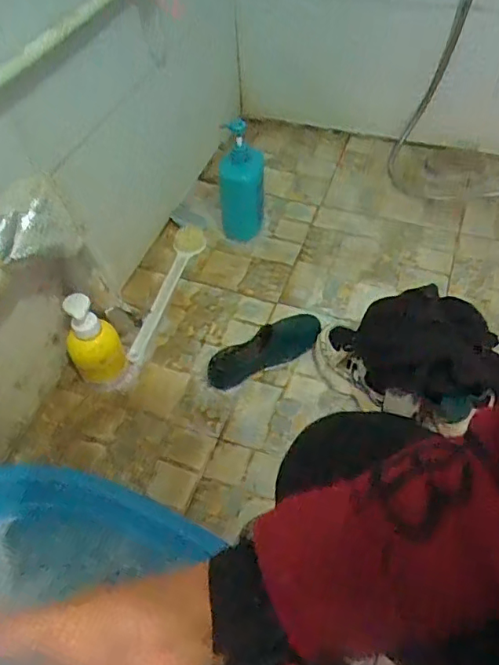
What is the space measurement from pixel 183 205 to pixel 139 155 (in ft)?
0.467

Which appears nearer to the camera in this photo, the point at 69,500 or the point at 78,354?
the point at 69,500

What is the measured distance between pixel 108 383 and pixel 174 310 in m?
0.206

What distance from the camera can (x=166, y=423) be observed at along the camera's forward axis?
89.1 cm

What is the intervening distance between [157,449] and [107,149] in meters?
0.678

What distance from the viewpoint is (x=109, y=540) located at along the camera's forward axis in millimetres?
634

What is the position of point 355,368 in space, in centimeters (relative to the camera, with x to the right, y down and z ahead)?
(17.5, 6.0, 86.0)

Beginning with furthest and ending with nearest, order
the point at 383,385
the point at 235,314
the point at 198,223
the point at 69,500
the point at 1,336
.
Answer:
the point at 198,223 → the point at 235,314 → the point at 383,385 → the point at 1,336 → the point at 69,500

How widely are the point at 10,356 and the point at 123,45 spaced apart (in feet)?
1.897

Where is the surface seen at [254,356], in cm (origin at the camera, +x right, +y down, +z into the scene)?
(0.9, 4.3, 94.8)

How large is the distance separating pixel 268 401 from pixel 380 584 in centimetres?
67.0

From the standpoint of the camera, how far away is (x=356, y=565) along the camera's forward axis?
247mm

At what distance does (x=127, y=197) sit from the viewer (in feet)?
4.011

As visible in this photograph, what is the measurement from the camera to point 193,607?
25.7 cm

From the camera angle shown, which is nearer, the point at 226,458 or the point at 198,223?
the point at 226,458

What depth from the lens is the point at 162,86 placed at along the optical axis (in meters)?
1.046

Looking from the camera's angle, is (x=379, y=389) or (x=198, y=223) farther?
(x=198, y=223)

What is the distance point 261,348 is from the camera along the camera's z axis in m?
0.949

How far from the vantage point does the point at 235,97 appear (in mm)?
1504

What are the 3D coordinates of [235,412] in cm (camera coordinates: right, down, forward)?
(-2.4, 13.9, 90.7)

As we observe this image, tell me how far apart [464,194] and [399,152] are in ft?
0.693

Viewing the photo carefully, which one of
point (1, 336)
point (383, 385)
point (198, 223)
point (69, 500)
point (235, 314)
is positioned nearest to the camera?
point (69, 500)

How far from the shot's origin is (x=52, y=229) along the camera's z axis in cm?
63.3
